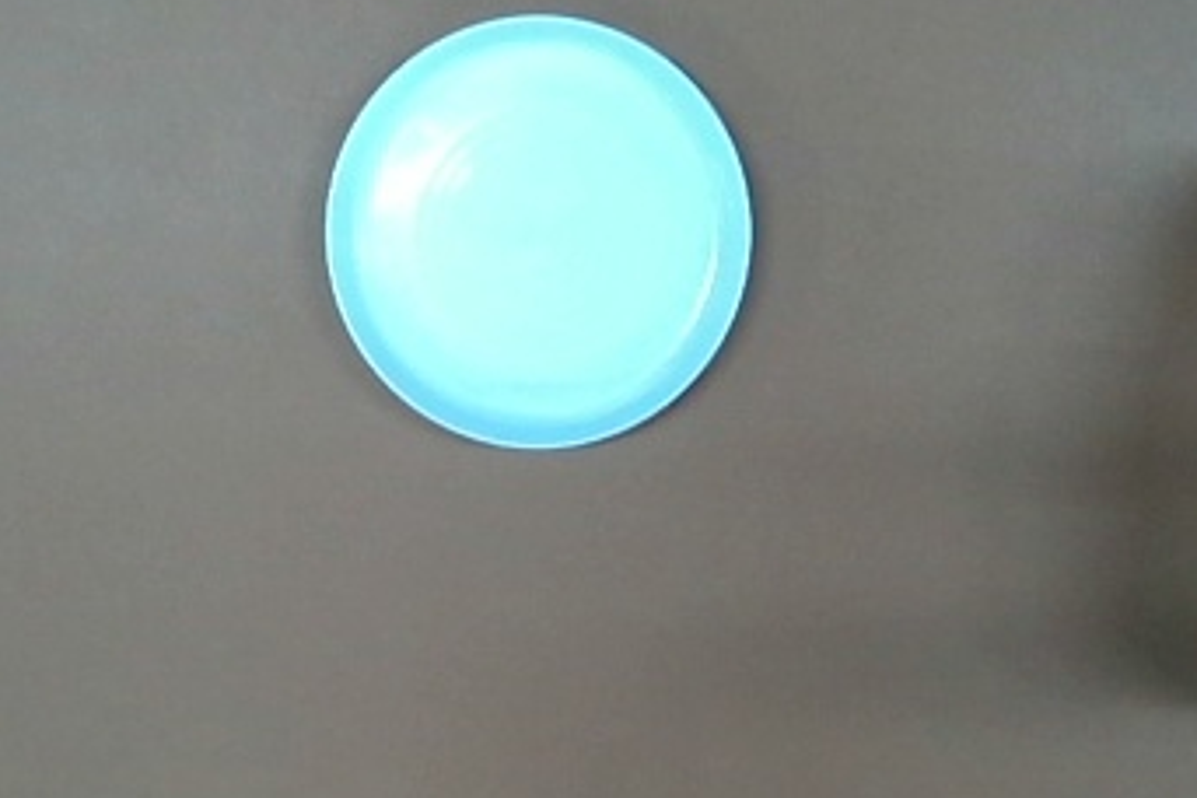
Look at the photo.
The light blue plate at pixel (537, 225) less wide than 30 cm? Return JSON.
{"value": true}

